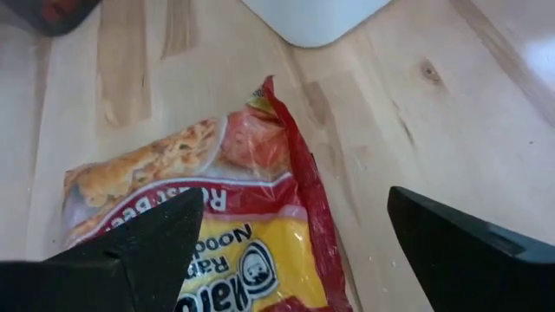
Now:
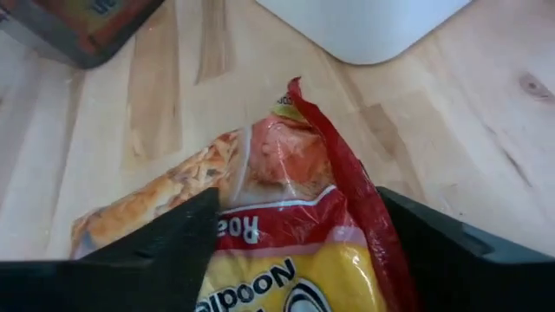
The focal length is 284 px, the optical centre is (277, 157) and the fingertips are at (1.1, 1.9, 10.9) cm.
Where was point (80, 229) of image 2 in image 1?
[71, 180]
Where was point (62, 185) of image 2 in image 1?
[38, 148]
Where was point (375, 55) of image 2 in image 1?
[318, 40]
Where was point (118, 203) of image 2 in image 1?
[105, 164]
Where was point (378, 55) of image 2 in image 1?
[320, 40]
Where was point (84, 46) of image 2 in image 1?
[49, 14]
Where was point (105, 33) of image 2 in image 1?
[70, 2]
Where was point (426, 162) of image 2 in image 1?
[347, 129]
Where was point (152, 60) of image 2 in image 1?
[119, 32]
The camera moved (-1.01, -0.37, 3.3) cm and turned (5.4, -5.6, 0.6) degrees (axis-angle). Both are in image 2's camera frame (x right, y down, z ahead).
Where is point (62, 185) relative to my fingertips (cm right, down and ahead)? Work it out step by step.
Match in image 1: (38, 148)
Lens distortion: small
Without the rotation = (38, 148) rotated by (-5.4, 5.6, -0.6) degrees = (82, 177)
Parallax in x = 82 - 62 = 20 px
Pixels from centre = 82 - 277 = -195 px
Depth = (focal length * move right - pixels from centre * move ahead) / parallax = (284 * (-1.01) - (-195) * 3.3) / 20 = (-286.84 - (-643.5)) / 20 = 356.66 / 20 = 17.8 cm
Right of the camera ≈ -13.7 cm
Down from the camera ≈ 1.8 cm
Offset = (right, down, depth) - fingertips = (-13.7, 1.8, 17.8) - (1.1, 1.9, 10.9) = (-14.8, -0.1, 6.9) cm
If I closed now, would that point be between the fingertips? no
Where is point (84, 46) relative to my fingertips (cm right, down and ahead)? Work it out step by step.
Match in image 1: (49, 14)
Lens distortion: small
Without the rotation = (49, 14) rotated by (-5.4, 5.6, -0.6) degrees = (98, 56)
Parallax in x = 98 - 84 = 14 px
Pixels from centre = 98 - 277 = -179 px
Depth = (focal length * move right - pixels from centre * move ahead) / parallax = (284 * (-1.01) - (-179) * 3.3) / 14 = (-286.84 - (-590.7)) / 14 = 303.86 / 14 = 21.7 cm
Right of the camera ≈ -15.0 cm
Down from the camera ≈ -8.6 cm
Offset = (right, down, depth) - fingertips = (-15.0, -8.6, 21.7) - (1.1, 1.9, 10.9) = (-16.1, -10.5, 10.8) cm
If I closed now, would that point be between the fingertips? no
